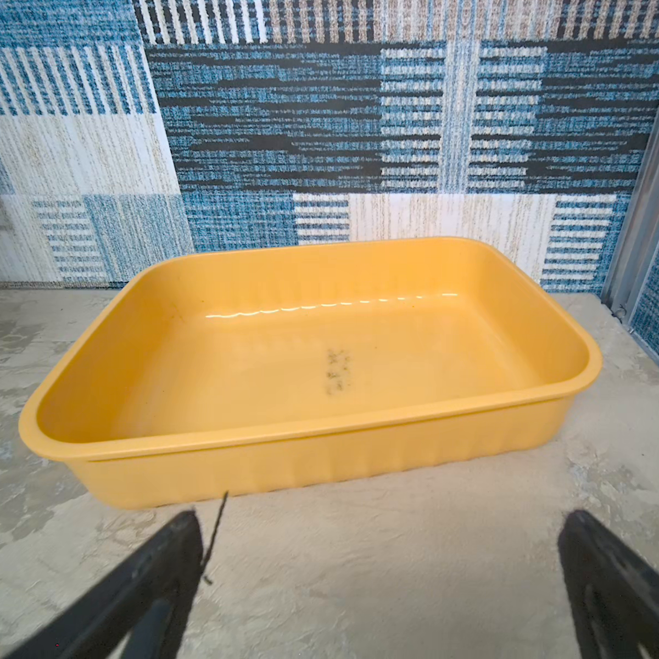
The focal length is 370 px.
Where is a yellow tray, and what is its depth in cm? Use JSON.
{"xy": [263, 369], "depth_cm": 34.6}
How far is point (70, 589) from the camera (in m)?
0.20
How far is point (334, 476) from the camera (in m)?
0.25
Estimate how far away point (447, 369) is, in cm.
34.7
